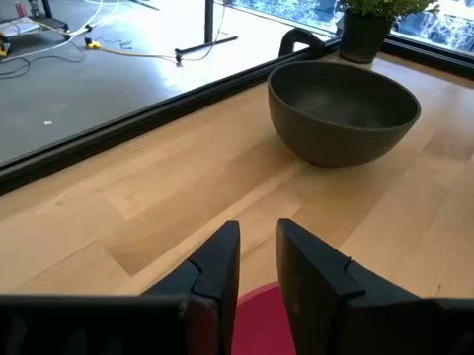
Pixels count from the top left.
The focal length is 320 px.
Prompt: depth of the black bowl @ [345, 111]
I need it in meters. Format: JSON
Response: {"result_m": 0.388}

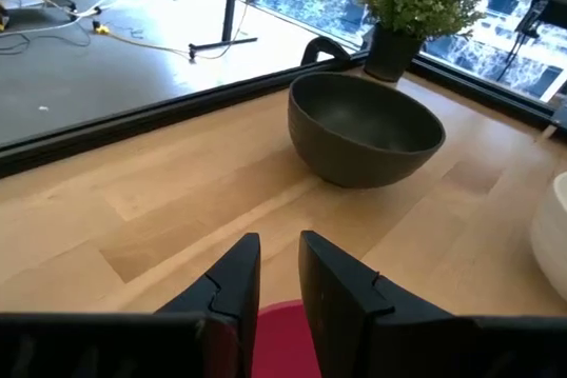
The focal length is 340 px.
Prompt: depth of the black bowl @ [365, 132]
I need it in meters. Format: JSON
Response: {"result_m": 0.394}

